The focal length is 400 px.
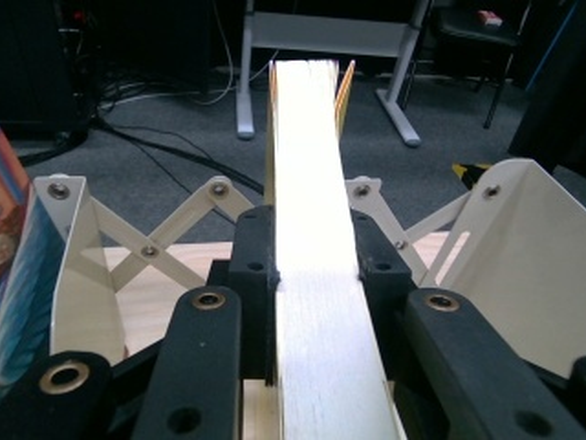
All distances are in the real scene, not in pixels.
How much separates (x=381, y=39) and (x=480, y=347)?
6.470 ft

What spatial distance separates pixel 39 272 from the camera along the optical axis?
0.601ft

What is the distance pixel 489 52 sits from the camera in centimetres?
218.0

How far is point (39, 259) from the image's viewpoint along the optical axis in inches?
7.22

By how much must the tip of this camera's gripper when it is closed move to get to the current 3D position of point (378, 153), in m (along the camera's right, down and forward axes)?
(0.348, -0.284, 1.558)

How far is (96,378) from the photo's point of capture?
56mm

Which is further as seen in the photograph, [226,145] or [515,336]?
[226,145]

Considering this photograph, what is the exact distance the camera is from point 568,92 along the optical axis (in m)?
1.305

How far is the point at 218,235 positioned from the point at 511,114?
67.99 inches

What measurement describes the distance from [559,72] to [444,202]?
53.7 centimetres

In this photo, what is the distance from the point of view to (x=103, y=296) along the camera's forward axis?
0.207 metres

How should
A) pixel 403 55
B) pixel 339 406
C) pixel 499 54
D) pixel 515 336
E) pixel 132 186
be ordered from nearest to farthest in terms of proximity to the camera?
pixel 339 406
pixel 515 336
pixel 132 186
pixel 403 55
pixel 499 54

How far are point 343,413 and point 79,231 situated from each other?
0.150m

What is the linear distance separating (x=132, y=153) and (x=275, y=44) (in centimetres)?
79.7

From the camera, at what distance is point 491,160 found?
1743 mm

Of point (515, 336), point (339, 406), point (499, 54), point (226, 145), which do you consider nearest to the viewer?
point (339, 406)

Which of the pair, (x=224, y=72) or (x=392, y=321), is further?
(x=224, y=72)

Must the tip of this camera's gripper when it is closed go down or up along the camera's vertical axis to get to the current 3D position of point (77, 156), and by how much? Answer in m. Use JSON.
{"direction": "up", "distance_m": 0.239}

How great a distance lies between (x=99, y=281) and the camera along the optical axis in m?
0.200

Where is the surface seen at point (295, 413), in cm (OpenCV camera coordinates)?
(0.0, 3.1, 6.5)

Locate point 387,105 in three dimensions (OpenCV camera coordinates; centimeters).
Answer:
(45.0, -54.9, 193.7)

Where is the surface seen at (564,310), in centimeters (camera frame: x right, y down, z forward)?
(13.1, 4.4, 20.0)

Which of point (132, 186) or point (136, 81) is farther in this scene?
point (136, 81)

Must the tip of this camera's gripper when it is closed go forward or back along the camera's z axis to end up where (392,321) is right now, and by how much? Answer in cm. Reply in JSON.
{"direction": "back", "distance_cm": 3.1}

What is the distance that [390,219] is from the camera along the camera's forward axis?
0.770 ft

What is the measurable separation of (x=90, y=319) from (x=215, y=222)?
105.0 cm

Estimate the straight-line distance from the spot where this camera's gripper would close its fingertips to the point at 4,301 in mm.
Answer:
134
